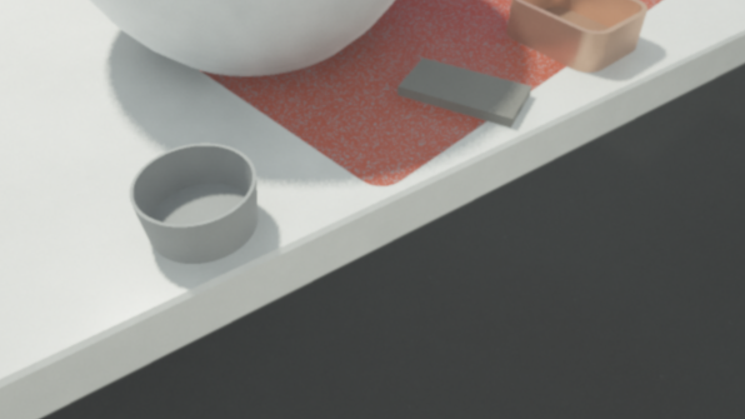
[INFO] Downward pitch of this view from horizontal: 45°
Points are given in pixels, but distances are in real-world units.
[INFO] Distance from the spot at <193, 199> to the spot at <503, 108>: 15.9 cm
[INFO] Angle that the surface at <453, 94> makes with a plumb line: 89°
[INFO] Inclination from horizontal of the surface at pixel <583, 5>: 90°
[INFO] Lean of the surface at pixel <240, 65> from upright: 41°
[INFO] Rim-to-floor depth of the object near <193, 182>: 2.1 cm
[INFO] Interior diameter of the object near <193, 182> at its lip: 4.8 cm
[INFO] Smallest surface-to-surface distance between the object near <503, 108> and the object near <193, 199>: 10.4 cm
